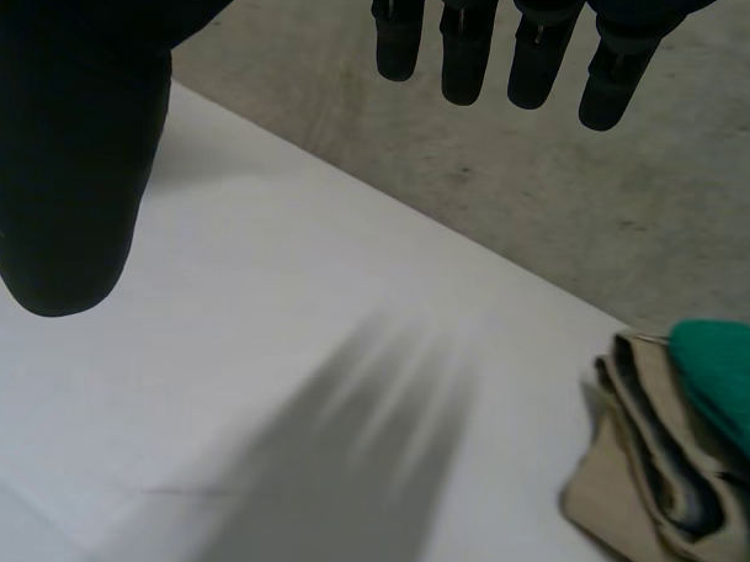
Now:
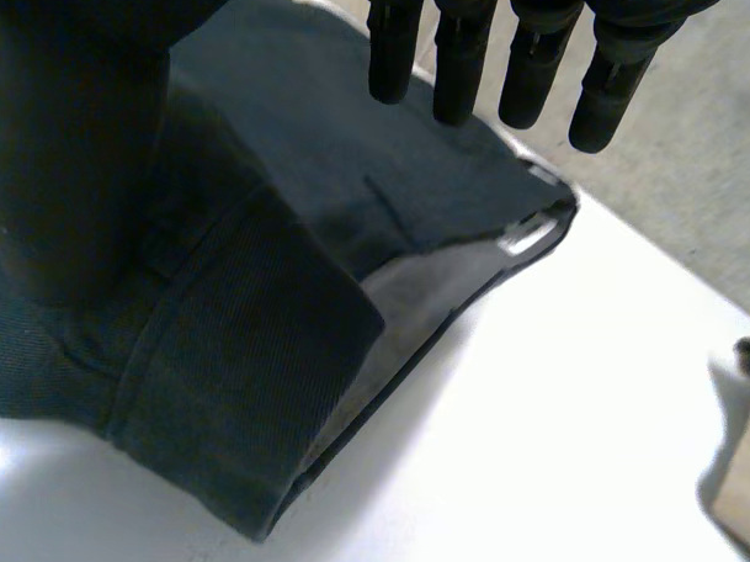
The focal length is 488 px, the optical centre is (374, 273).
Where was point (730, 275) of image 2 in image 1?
[608, 294]
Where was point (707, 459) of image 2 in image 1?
[571, 468]
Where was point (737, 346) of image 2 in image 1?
[595, 363]
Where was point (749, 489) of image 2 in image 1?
[590, 488]
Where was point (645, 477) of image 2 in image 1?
[511, 496]
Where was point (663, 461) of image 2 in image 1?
[529, 478]
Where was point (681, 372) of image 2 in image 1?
[554, 395]
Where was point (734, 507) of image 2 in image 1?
[582, 505]
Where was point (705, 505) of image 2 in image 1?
[564, 509]
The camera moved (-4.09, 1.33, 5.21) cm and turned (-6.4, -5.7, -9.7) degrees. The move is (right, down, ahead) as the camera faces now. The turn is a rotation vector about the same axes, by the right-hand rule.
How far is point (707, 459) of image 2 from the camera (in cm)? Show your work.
Same point in image 1: (571, 468)
Lens distortion: small
With the camera's turn undone = (571, 468) rotated by (6.4, 5.7, 9.7) degrees = (588, 448)
Parallax in x = 588 - 707 = -119 px
Pixels from centre = 588 - 374 = 214 px
Depth = (focal length * move right - pixels from centre * move ahead) / parallax = (488 * (-4.09) - 214 * 5.21) / (-119) = (-1995.92 - 1114.94) / (-119) = -3110.86 / (-119) = 26.1 cm
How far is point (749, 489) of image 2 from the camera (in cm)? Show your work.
Same point in image 1: (590, 488)
Lens distortion: small
With the camera's turn undone = (590, 488) rotated by (6.4, 5.7, 9.7) degrees = (603, 471)
Parallax in x = 603 - 749 = -146 px
Pixels from centre = 603 - 374 = 229 px
Depth = (focal length * move right - pixels from centre * move ahead) / parallax = (488 * (-4.09) - 229 * 5.21) / (-146) = (-1995.92 - 1193.09) / (-146) = -3189.01 / (-146) = 21.8 cm
